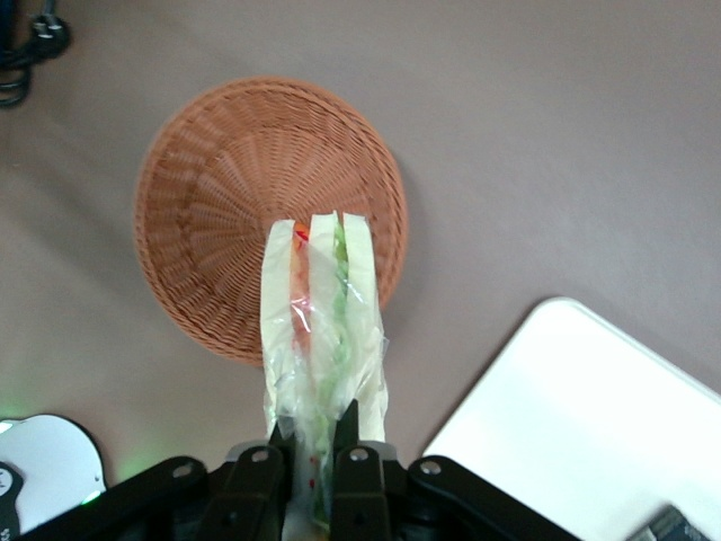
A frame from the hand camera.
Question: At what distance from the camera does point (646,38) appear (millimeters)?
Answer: 417 millimeters

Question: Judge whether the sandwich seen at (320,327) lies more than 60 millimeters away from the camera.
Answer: yep

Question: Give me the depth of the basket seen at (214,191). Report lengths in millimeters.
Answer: 494 millimeters

